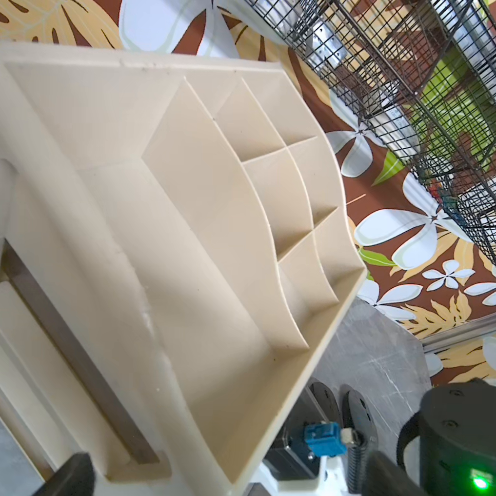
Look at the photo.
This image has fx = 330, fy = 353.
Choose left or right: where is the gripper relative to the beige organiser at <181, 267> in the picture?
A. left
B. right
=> B
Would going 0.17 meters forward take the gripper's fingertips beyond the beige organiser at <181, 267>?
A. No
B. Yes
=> B
